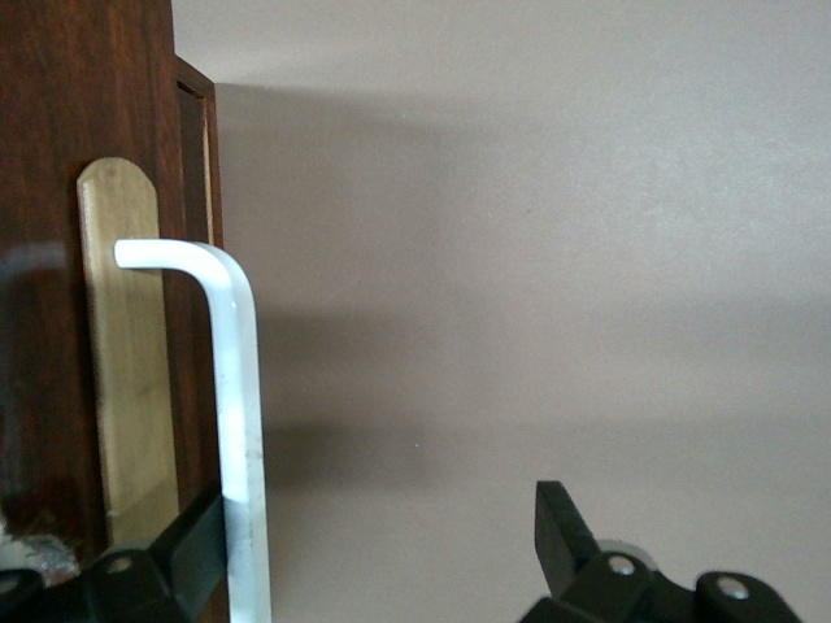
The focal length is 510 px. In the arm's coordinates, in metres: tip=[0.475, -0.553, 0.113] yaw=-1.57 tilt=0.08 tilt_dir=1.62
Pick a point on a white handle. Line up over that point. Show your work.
White handle: pixel (223, 282)
Spot straight below the gripper: (418, 407)
Offset right in the image ≈ -0.035 m
Offset up in the image ≈ 0.075 m
Image right, in the arm's axes = (cos(yaw), sin(yaw)) = (cos(-1.57), sin(-1.57)) = (0.001, -1.000)
Image up, in the arm's axes = (-sin(yaw), cos(yaw)) = (1.000, 0.001)
Move = offset right · image right + offset up · image up = -0.035 · (0.001, -1.000) + 0.075 · (1.000, 0.001) = (0.075, 0.035) m
Goal = tip + move = (0.475, -0.553) + (0.075, 0.035) = (0.550, -0.518) m
Distance to move = √(0.075² + 0.035²) = 0.083 m
Lined up to begin with (within 0.02 m)? 0.083 ≥ 0.02, so no
